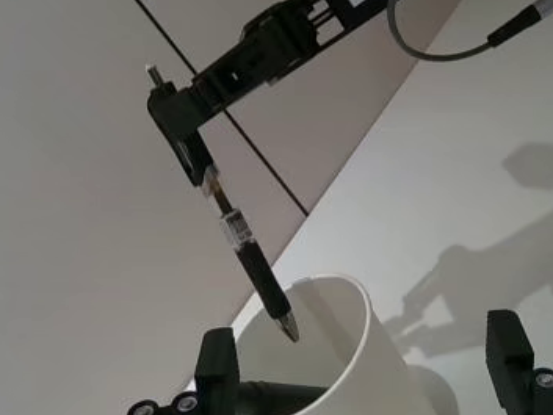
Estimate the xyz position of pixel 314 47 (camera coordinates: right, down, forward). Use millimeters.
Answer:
(15, -64, 244)

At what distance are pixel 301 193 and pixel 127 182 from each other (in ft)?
0.594

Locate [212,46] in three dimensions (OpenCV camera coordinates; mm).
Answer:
(-57, -143, 544)

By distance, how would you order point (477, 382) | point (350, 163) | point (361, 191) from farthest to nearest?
point (350, 163) → point (361, 191) → point (477, 382)

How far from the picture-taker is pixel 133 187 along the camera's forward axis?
507 millimetres

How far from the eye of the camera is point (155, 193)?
0.519 metres

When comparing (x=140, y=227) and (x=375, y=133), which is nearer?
(x=140, y=227)

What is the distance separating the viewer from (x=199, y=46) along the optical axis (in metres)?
0.536

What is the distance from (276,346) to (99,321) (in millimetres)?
193

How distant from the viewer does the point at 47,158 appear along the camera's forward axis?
464mm

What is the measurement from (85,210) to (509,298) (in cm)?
31.3

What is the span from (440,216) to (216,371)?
1.199 ft

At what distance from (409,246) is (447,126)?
6.17 inches

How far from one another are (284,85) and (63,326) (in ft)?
0.939

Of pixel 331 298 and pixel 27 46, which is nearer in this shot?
pixel 331 298

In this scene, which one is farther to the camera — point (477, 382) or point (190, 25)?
point (190, 25)

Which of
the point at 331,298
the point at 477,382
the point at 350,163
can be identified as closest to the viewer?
the point at 331,298

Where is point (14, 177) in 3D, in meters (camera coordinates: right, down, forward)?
(-0.183, -0.022, 0.451)

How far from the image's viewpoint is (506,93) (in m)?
0.569

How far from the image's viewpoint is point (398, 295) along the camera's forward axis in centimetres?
46.2

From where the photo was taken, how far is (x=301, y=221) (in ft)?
2.019

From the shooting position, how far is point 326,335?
360mm

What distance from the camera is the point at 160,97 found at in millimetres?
274
